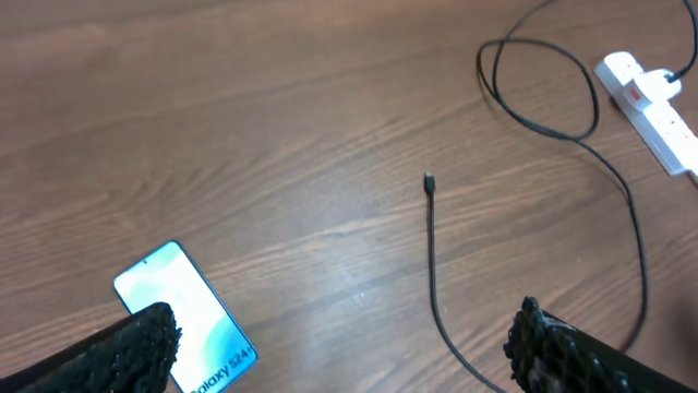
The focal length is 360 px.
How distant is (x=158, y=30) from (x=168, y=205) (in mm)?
262

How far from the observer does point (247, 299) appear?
380 millimetres

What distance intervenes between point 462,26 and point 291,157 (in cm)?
36.4

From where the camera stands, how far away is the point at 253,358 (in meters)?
0.353

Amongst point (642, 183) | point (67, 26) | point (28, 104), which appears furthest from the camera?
point (642, 183)

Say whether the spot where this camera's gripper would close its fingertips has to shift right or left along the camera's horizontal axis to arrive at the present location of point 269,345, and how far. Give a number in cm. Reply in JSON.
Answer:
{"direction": "left", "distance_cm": 8.2}

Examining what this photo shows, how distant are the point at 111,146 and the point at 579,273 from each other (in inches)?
23.52

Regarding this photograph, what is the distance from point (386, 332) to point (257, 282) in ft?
0.497

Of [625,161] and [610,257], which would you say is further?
[625,161]

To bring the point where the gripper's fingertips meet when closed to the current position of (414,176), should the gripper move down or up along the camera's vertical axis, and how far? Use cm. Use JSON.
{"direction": "up", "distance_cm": 6.1}

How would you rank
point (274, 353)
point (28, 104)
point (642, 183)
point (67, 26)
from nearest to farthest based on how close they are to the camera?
point (274, 353) → point (28, 104) → point (67, 26) → point (642, 183)

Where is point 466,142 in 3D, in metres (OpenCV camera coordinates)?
(0.162, -0.076, 0.492)

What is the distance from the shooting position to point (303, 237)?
41.3cm

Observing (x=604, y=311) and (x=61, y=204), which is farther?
(x=604, y=311)

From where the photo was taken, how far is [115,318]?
0.356 m

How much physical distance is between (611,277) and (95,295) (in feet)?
1.980

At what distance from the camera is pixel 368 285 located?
40.4 cm

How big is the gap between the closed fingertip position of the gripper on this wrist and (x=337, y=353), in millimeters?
309

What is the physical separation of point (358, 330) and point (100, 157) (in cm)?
35.8

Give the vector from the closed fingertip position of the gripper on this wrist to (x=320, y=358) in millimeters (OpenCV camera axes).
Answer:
(-30, 135, 275)

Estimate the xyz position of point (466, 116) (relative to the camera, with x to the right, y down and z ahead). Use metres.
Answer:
(0.167, -0.116, 0.507)

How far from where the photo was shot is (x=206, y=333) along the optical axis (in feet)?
1.164

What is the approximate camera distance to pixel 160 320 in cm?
8.8

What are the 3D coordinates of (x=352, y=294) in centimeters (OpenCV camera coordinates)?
(0.3, 10.9, 39.8)

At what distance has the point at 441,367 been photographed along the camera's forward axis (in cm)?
38.4

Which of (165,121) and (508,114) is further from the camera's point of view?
(508,114)

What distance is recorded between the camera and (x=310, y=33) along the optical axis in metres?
0.522
